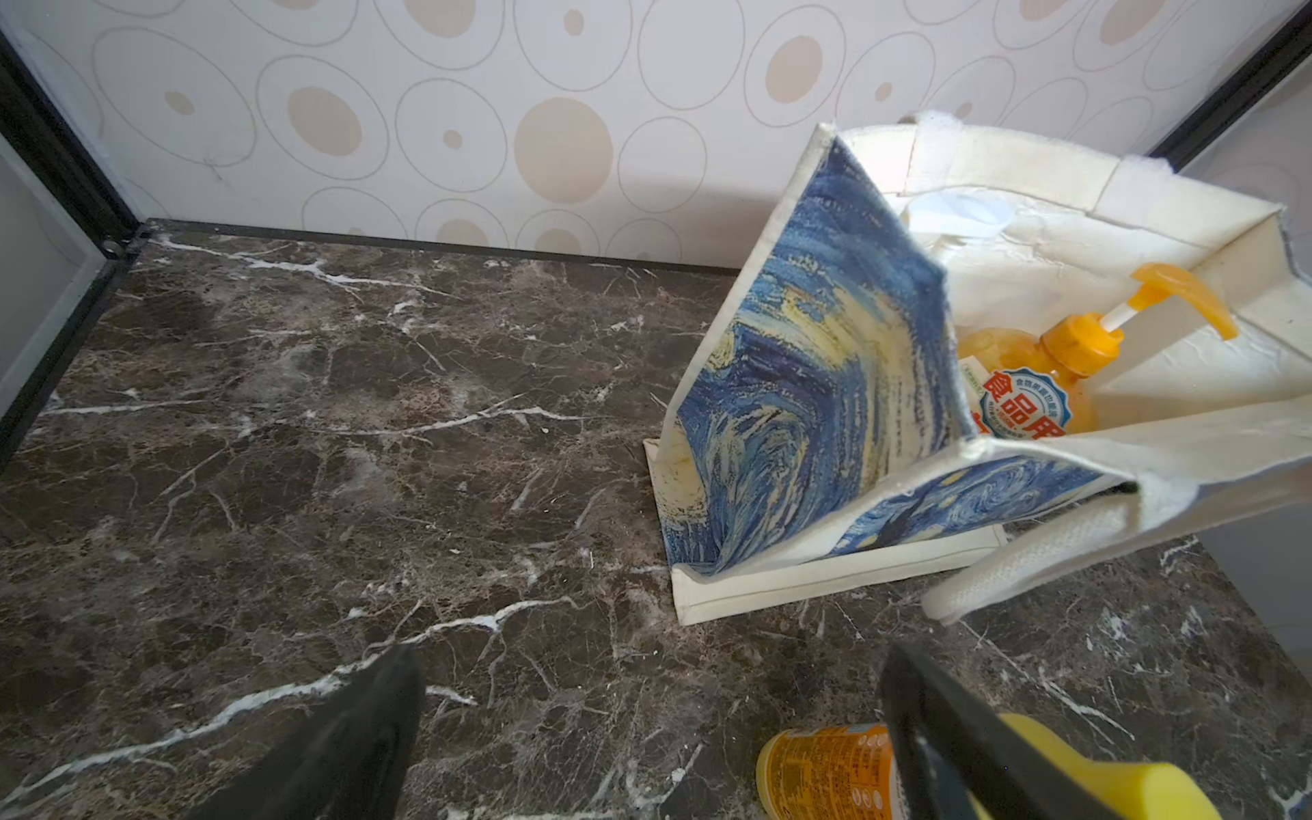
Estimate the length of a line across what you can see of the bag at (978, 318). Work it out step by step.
Physical span ≈ 23.7 cm
Edge pixels: (978, 127), (979, 606)
Apparent span = √((979 − 978)² + (606 − 127)²) = 479 px
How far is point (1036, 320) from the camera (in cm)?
36.4
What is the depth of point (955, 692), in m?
0.078
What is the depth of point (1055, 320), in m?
0.361
